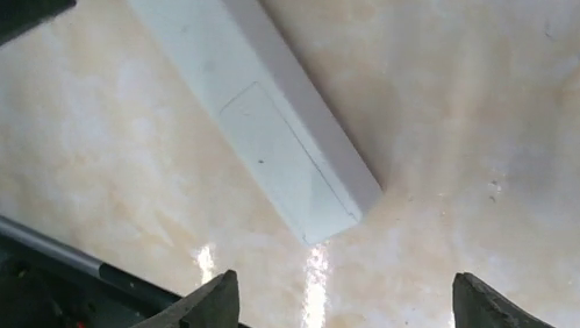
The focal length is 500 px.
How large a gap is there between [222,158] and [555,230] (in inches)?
5.54

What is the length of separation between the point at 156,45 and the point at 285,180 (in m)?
0.085

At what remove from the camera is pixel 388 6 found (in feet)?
0.540

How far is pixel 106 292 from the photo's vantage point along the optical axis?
0.315 meters

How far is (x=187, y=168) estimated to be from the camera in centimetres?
24.4

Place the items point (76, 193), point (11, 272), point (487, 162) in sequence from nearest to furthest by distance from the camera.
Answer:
1. point (487, 162)
2. point (76, 193)
3. point (11, 272)

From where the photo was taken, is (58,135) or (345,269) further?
(58,135)

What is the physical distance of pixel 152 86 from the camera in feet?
0.768

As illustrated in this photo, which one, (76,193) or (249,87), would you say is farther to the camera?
(76,193)

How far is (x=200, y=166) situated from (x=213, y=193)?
14 mm

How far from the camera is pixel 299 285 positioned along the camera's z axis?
9.38 inches

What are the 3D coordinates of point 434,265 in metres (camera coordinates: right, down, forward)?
(0.058, 0.041, 0.194)

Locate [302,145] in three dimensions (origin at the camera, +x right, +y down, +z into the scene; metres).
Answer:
(0.005, -0.006, 0.179)

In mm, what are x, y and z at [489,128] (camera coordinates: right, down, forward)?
(66, -12, 162)

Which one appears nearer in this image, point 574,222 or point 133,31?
point 574,222

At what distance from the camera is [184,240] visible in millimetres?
268

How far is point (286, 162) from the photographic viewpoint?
0.184m

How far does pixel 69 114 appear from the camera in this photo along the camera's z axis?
0.896 ft

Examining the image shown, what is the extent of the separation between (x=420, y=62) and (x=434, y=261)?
0.078m

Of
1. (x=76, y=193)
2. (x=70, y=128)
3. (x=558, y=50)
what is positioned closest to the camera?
(x=558, y=50)

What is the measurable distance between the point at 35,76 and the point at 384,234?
0.193 metres

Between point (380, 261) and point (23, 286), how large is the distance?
0.797 feet

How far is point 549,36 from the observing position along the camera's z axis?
0.142m
